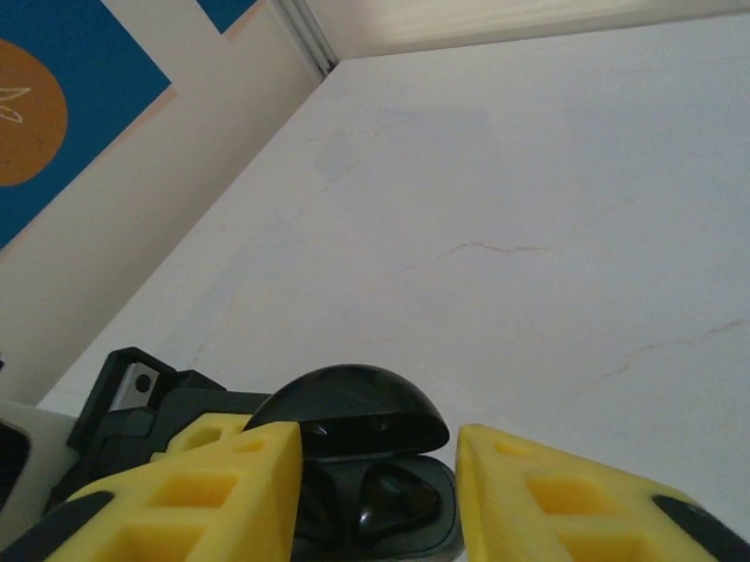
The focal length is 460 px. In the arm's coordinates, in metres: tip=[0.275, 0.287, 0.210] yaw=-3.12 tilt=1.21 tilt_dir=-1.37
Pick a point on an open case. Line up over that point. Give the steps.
Open case: at (352, 410)
Where the gripper would land: (379, 445)
Offset right in the picture ≈ -0.002 m
Offset up in the picture ≈ 0.005 m
Picture right, in the arm's axes = (cos(yaw), sin(yaw)) = (cos(-3.12), sin(-3.12)) = (-1.000, -0.022)
Picture up, in the arm's axes = (-sin(yaw), cos(yaw)) = (0.022, -1.000)
Move = offset right × picture right + offset up × picture up = -0.002 × (-1.000, -0.022) + 0.005 × (0.022, -1.000) = (0.002, -0.005) m
Goal = tip + move = (0.275, 0.287) + (0.002, -0.005) = (0.277, 0.282) m
Length of the move = √(0.002² + (-0.005)²) = 0.005 m
Already lined up (within 0.02 m)? 0.005 < 0.02, so yes
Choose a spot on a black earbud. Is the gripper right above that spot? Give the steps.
Black earbud: at (399, 504)
Where the gripper would land: (379, 445)
Offset right in the picture ≈ 0.002 m
Offset up in the picture ≈ -0.010 m
Picture right, in the arm's axes = (cos(yaw), sin(yaw)) = (cos(-3.12), sin(-3.12)) = (-1.000, -0.022)
Picture up, in the arm's axes = (-sin(yaw), cos(yaw)) = (0.022, -1.000)
Move = offset right × picture right + offset up × picture up = 0.002 × (-1.000, -0.022) + (-0.010) × (0.022, -1.000) = (-0.002, 0.010) m
Goal = tip + move = (0.275, 0.287) + (-0.002, 0.010) = (0.273, 0.297) m
Length of the move = √((-0.002)² + 0.010²) = 0.010 m
Lined up (within 0.02 m)? 0.010 < 0.02, so yes
